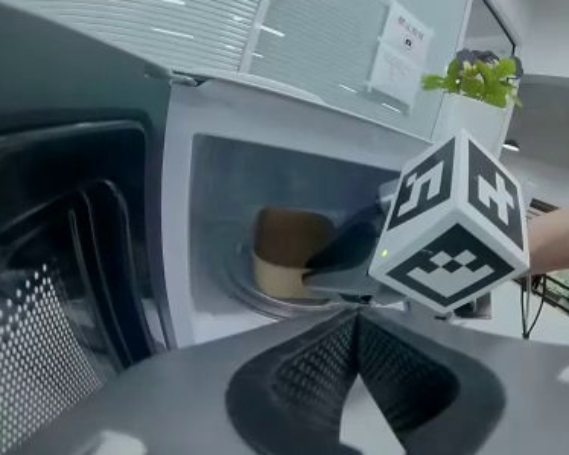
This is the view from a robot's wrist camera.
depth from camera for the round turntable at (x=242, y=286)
27.7 cm
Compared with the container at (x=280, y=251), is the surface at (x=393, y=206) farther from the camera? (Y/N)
N
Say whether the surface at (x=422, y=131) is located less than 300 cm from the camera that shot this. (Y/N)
Y
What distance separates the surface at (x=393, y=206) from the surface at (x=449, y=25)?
152.6 cm
